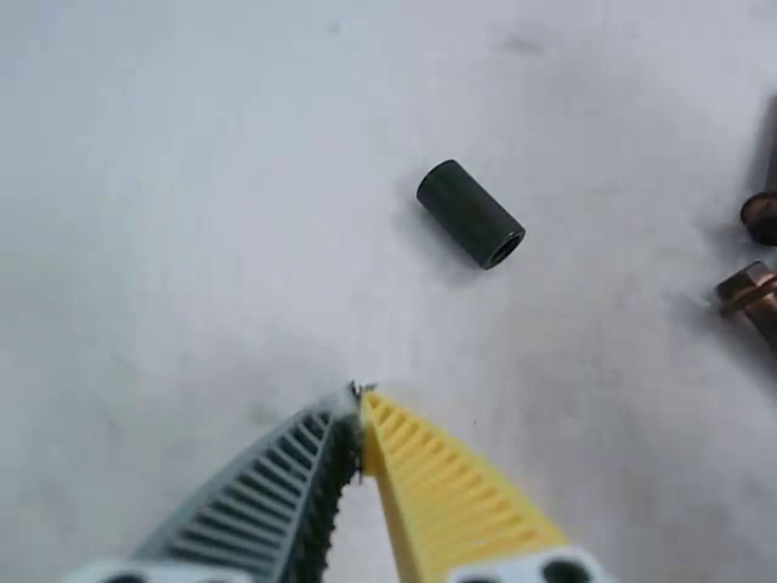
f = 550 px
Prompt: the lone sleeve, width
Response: 1.8 cm or so.

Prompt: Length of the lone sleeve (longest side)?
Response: 3.9 cm end to end.

